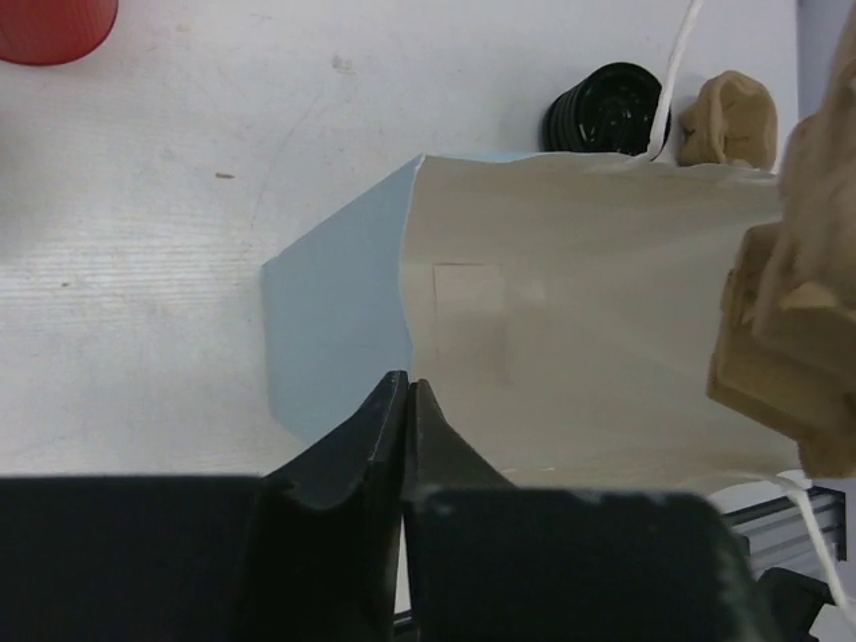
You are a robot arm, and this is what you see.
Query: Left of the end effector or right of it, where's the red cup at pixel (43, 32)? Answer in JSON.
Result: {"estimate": "left"}
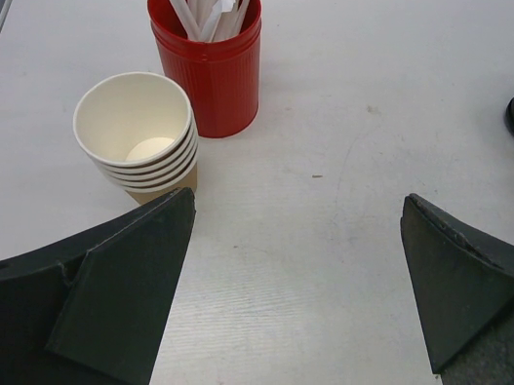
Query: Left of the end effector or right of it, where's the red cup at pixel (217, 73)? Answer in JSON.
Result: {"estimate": "left"}
